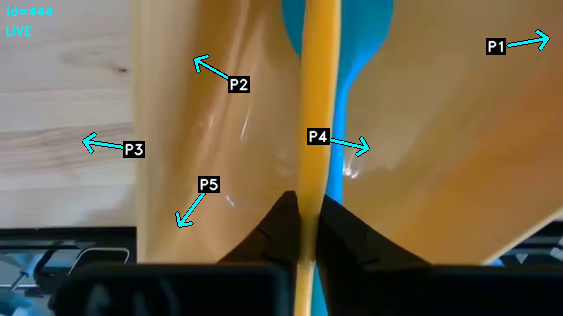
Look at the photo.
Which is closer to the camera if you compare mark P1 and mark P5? mark P1
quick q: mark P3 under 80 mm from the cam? no
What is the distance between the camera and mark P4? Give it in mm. 152
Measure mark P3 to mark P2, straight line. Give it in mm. 95
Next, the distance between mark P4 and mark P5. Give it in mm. 131
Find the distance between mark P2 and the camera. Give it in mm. 131
